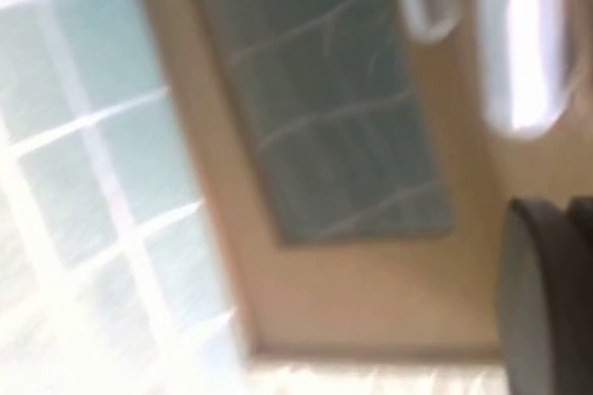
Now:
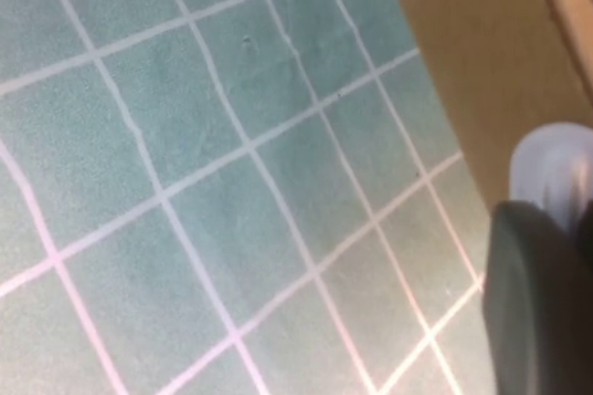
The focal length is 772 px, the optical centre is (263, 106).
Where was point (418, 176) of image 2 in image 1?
[78, 117]
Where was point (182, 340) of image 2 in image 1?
out of view
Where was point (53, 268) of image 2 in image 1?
out of view
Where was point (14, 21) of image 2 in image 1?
out of view
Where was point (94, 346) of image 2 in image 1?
out of view
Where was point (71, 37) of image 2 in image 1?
out of view
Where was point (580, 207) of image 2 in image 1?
moved
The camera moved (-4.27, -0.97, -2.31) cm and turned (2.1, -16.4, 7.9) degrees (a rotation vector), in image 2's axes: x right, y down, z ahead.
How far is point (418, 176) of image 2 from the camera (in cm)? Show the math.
In image 1: (78, 117)
Lens distortion: small
With the camera's turn undone = (78, 117) rotated by (-2.1, 16.4, -7.9) degrees = (307, 154)
Parallax in x = 307 - 418 = -111 px
Pixels from centre = 307 - 263 = 44 px
Depth = (focal length · move right - pixels from centre · move ahead) / parallax = (772 · (-4.27) - 44 · (-2.31)) / (-111) = (-3296.44 - (-101.64)) / (-111) = -3194.8 / (-111) = 28.8 cm
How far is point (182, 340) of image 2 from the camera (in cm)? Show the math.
In image 1: out of view, so can't triangulate
Depth ≈ 20.7 cm
